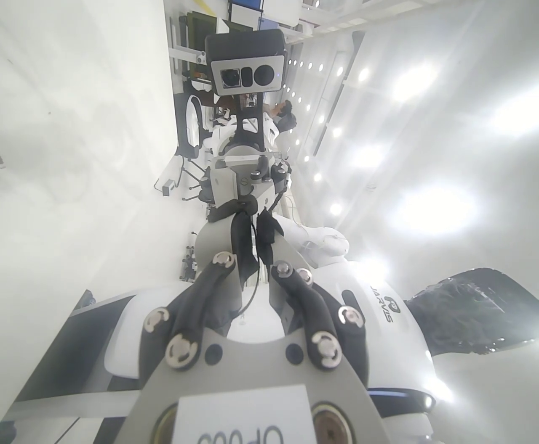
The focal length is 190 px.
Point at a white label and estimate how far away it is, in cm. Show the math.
Pixel: (276, 415)
Edge pixels: (177, 414), (310, 414)
Size in pixels = 310 - 177 = 133 px
Physical size: about 3.2 cm
Depth = focal length * physical size / size in pixels = 190 * 3.2 / 133 = 4.6 cm
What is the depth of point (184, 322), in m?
0.065
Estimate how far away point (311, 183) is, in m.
6.170
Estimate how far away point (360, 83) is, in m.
4.810
